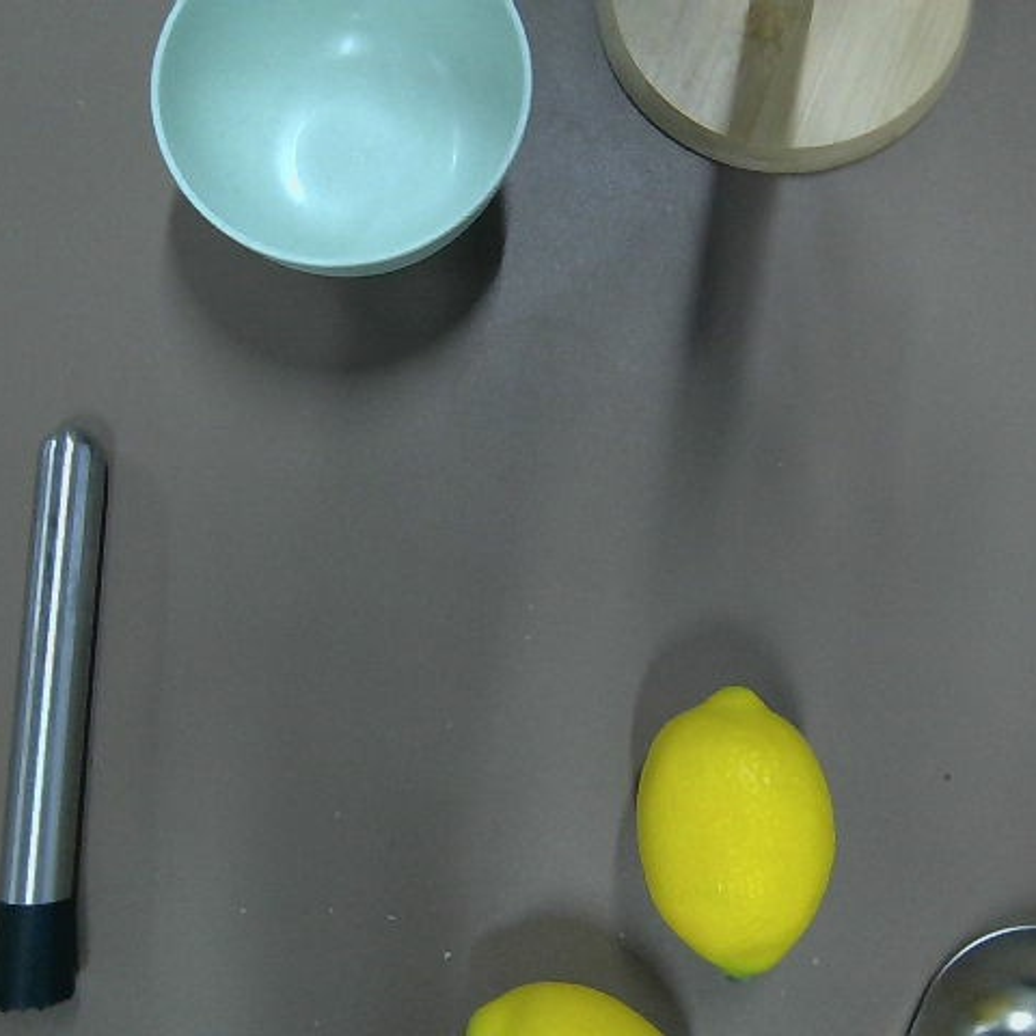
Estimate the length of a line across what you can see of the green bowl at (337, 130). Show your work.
Actual size ≈ 12.6 cm
Opposite edges: (158, 138), (521, 138)
Size in the image = 521 - 158 = 363 px
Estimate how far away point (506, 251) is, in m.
0.398
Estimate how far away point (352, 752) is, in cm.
37.6
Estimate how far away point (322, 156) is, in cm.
39.9
